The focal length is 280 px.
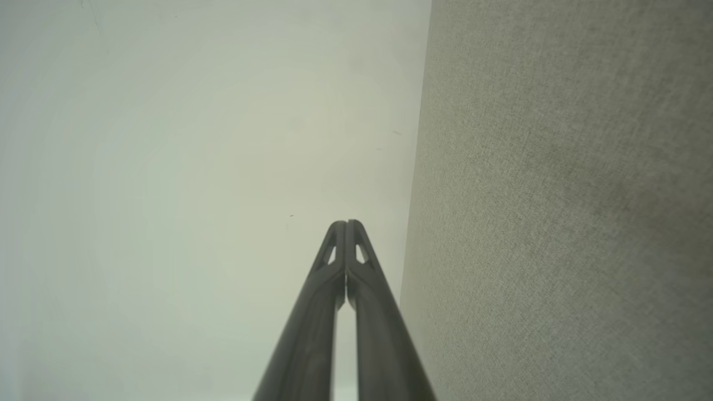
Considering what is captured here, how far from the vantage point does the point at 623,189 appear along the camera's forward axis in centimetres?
12.1

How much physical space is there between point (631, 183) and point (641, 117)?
1.11 inches

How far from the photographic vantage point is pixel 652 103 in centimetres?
10.5

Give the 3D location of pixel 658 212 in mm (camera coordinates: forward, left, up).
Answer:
(108, -125, 4)

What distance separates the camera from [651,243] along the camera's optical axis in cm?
11.1

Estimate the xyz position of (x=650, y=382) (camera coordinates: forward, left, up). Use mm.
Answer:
(114, -133, -73)

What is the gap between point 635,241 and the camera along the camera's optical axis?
0.118m

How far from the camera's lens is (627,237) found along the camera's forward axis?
121mm

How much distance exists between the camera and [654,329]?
11.3 centimetres

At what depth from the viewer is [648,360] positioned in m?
0.115

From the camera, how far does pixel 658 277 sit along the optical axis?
0.110m

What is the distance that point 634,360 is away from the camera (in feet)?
0.397

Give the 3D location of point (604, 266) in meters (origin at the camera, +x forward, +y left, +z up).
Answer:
(0.132, -0.124, -0.022)
